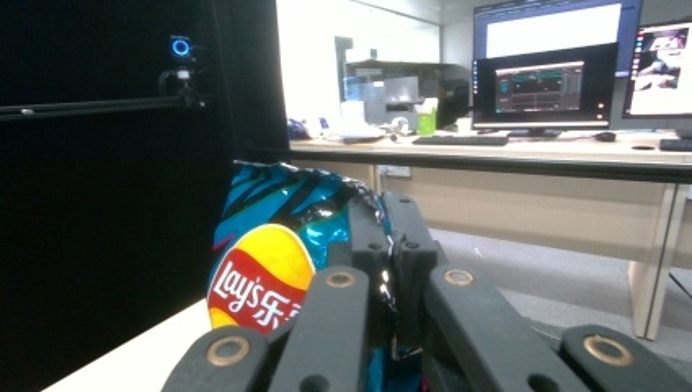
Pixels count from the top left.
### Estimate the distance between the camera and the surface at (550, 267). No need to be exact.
6 feet

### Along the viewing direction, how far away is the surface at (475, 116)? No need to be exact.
6 feet

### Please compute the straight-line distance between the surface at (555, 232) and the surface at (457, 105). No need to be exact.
3 feet

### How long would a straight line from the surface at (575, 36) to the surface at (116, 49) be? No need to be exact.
6 feet

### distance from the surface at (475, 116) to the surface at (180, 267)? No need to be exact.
5 feet

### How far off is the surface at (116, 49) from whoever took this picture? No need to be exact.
4 feet

